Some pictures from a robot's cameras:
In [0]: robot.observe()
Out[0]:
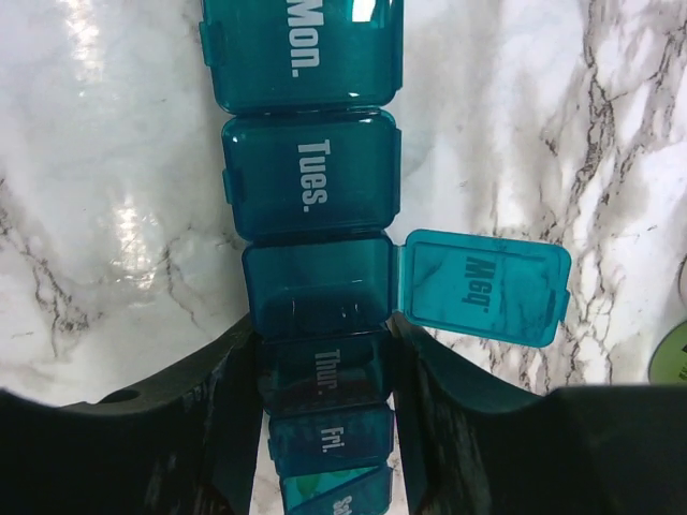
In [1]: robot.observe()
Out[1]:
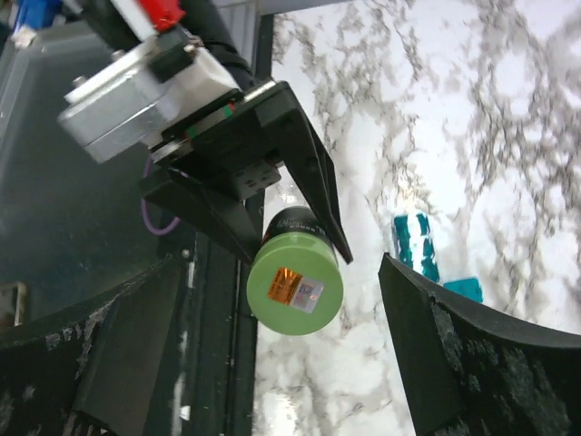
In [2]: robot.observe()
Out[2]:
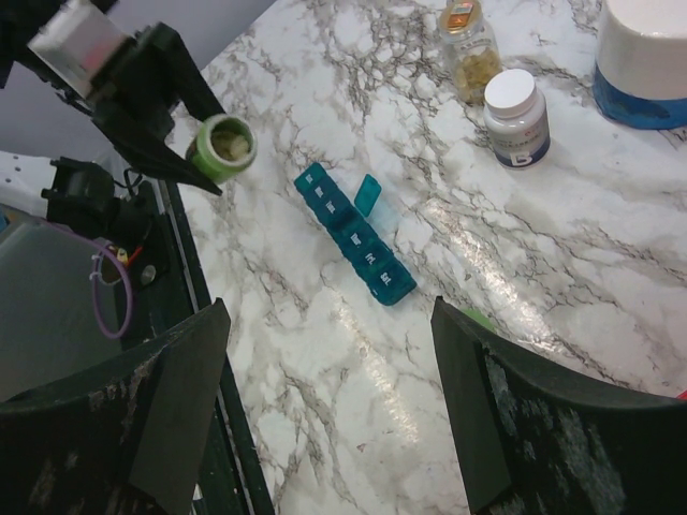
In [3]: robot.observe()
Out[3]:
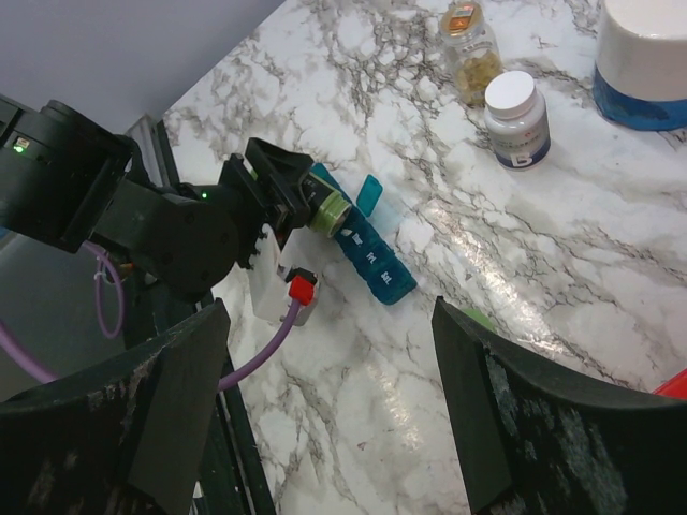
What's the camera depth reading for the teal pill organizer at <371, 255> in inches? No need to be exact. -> 17
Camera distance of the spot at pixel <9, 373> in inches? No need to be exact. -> 28
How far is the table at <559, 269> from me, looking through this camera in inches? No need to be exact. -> 14
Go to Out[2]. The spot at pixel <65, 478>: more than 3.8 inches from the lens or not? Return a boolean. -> False
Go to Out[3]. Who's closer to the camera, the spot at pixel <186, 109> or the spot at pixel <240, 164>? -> spot at pixel <240, 164>
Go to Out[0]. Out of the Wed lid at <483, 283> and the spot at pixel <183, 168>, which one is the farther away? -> spot at pixel <183, 168>
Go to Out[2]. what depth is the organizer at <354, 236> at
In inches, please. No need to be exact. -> 17
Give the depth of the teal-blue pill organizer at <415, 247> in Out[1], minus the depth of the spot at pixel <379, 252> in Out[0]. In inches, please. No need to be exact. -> 12
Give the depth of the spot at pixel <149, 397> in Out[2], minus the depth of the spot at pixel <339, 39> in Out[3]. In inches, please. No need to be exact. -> -21
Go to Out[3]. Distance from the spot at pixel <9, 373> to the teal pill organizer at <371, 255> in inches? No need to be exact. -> 27
